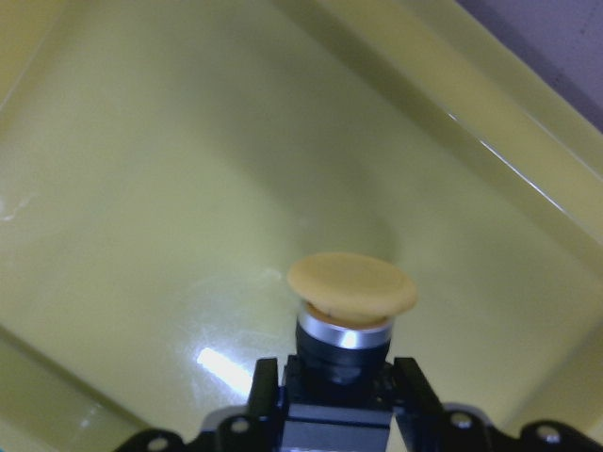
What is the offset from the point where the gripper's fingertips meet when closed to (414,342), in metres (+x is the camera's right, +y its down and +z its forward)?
(0.042, -0.001, 0.055)

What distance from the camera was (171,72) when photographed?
0.624ft

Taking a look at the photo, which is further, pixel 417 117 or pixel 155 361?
pixel 155 361

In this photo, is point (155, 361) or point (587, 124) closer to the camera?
point (587, 124)

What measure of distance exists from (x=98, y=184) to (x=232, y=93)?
0.074 m

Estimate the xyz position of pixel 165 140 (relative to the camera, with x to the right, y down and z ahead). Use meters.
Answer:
(-0.062, -0.038, 0.196)

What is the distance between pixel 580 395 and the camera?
0.668 feet

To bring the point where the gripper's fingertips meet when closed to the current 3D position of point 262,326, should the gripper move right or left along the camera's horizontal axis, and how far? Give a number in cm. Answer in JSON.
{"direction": "left", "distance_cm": 3.2}

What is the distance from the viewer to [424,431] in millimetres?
125

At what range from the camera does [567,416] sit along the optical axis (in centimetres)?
20.3

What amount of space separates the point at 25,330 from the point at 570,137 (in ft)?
0.845

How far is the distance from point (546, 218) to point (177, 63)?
0.180 metres

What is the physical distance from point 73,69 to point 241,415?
0.163 meters

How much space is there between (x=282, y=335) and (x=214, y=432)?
0.348 ft

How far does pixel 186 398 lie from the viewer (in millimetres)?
221

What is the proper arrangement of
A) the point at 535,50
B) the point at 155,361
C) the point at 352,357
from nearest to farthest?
the point at 352,357 → the point at 535,50 → the point at 155,361

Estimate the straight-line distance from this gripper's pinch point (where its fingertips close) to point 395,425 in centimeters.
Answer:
7.4

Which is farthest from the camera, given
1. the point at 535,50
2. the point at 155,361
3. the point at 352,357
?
the point at 155,361

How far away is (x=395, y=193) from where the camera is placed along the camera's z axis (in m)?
0.200

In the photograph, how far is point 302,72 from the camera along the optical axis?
0.190 meters

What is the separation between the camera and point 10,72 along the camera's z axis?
7.39 inches

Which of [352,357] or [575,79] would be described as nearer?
[352,357]

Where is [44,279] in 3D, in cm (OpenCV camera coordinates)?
(-12.3, 2.5, 20.8)

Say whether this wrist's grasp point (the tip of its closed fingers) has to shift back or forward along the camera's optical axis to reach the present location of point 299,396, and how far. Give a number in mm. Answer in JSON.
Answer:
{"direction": "back", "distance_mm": 30}

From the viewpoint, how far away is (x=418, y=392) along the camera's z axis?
0.431 ft

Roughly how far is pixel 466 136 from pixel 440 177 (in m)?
0.021

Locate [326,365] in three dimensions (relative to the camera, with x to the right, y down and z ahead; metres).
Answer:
(0.007, 0.044, 0.138)
